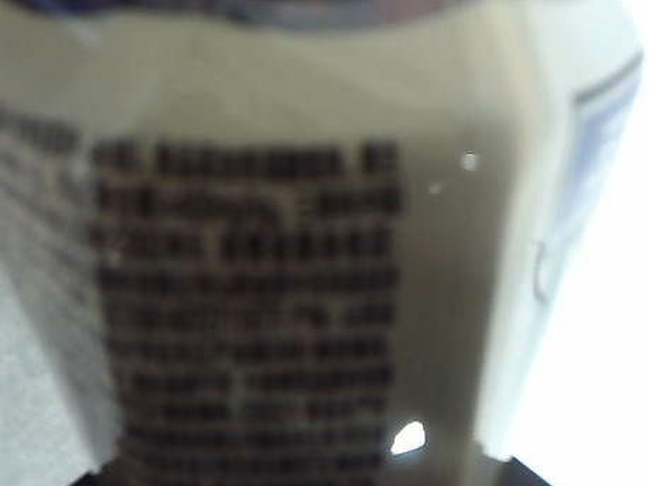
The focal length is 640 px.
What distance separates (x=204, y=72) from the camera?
0.092 metres

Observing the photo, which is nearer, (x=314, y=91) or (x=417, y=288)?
(x=417, y=288)

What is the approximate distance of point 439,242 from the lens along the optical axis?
72mm

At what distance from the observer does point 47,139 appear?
0.104 metres

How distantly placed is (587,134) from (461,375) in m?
0.079

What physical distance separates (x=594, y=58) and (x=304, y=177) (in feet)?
0.440

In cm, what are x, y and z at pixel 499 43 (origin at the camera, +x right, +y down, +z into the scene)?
(3.7, -4.2, 13.8)

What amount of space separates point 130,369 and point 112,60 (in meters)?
0.058

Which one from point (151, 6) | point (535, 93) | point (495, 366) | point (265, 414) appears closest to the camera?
point (265, 414)

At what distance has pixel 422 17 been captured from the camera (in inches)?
5.01

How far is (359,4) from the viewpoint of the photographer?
12.0 centimetres

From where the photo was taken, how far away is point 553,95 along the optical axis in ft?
0.505

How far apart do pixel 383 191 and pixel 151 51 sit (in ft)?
0.159

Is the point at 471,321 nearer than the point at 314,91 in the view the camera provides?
No

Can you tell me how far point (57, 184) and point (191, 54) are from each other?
0.096ft

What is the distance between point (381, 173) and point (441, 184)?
0.044m

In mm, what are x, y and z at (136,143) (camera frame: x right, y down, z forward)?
(-24, -13, 82)

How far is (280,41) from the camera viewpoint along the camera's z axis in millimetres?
102

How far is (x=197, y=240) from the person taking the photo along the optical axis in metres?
0.060

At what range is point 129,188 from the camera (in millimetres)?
79

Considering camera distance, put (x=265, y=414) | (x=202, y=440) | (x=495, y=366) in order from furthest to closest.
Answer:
(x=495, y=366)
(x=202, y=440)
(x=265, y=414)

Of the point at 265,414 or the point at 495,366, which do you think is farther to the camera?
the point at 495,366

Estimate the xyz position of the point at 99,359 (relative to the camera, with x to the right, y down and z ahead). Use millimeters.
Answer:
(-23, 12, 65)
